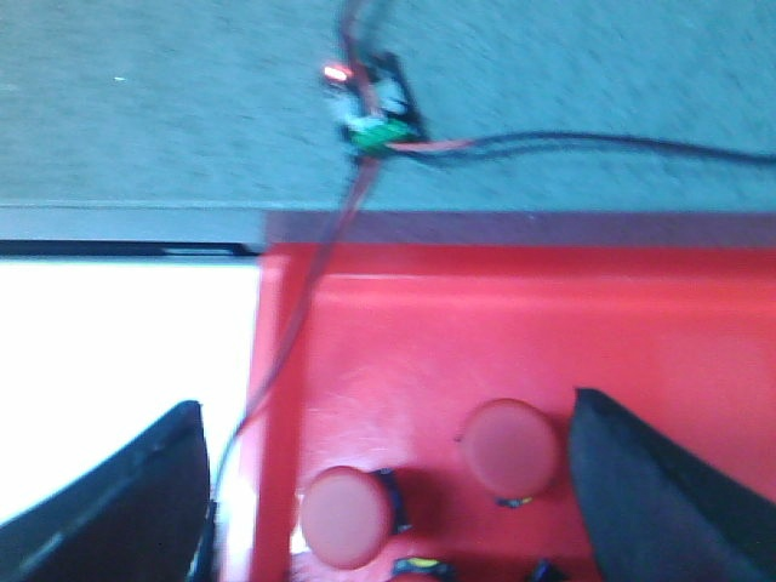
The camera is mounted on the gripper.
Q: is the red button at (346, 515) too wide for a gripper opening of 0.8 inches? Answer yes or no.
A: yes
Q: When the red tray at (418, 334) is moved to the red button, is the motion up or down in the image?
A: down
